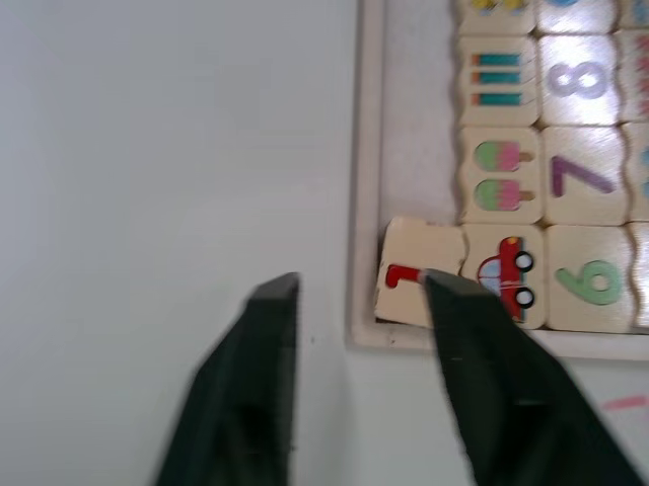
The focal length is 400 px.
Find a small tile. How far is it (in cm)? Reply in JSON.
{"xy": [589, 257], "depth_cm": 13.3}
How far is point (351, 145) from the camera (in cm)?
14.7
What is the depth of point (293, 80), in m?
0.152
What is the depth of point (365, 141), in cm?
14.6
